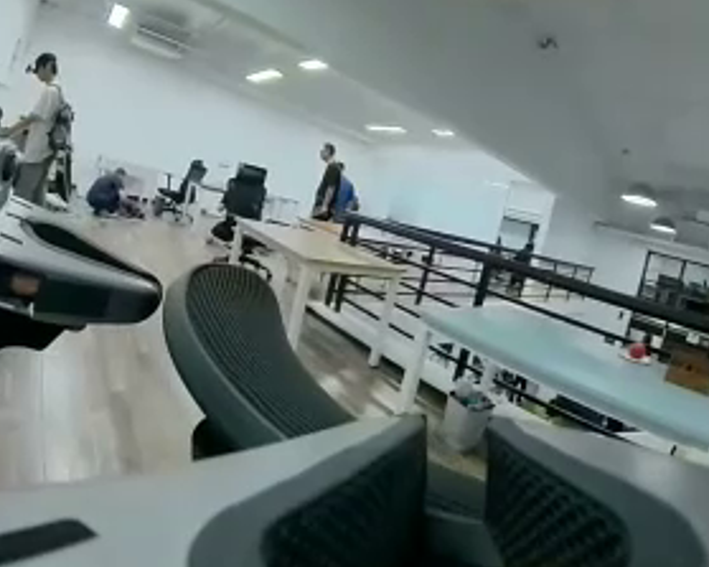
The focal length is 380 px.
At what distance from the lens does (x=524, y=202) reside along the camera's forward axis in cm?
505.5

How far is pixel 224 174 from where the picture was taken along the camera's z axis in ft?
20.61

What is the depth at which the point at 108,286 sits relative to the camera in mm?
225

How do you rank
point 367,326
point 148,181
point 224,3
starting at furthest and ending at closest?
1. point 148,181
2. point 367,326
3. point 224,3

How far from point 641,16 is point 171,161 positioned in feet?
22.07

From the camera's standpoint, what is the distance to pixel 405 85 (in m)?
3.24

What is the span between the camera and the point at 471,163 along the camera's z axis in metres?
5.25

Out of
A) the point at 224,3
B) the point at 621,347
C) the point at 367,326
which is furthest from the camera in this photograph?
the point at 367,326

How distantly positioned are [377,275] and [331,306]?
3.953 ft

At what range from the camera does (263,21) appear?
2.46m

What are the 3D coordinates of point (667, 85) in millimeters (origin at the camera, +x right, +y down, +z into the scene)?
(3527, -2275, 3091)

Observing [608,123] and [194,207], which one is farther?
[194,207]

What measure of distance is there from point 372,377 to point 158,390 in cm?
137.8

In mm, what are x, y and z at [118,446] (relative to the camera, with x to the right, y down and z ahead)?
(-996, 677, 1514)

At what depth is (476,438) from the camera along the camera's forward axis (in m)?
2.00

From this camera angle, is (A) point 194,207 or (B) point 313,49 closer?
(B) point 313,49

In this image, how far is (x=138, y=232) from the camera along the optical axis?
504.6cm

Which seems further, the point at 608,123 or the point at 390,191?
the point at 390,191

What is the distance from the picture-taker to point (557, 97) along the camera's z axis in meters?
4.10

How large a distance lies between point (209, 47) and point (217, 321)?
702.0 cm

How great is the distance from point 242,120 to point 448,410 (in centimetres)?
579.5

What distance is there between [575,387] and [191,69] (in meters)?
6.85

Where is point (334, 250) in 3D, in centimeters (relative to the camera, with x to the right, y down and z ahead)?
(-15.1, -23.6, 280.6)
